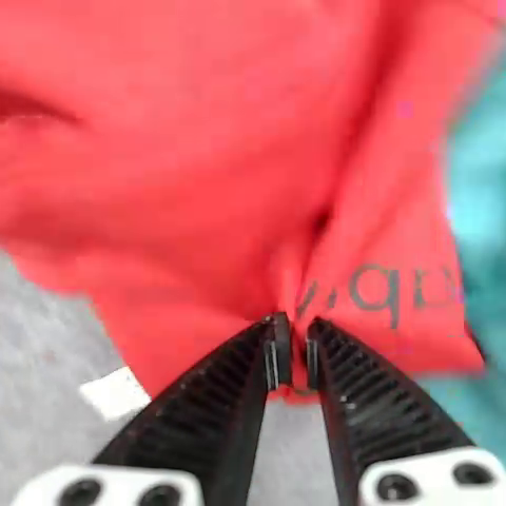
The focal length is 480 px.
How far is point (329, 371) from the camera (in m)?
0.107
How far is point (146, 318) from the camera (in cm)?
15.2
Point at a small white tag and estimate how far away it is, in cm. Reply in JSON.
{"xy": [116, 394], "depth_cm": 17.3}
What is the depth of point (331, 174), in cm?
14.6
